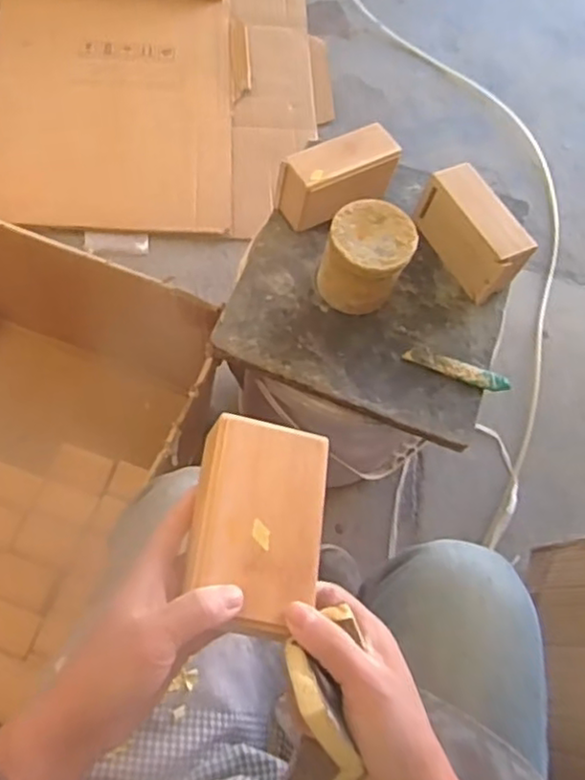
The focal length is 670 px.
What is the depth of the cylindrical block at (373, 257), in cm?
65.6
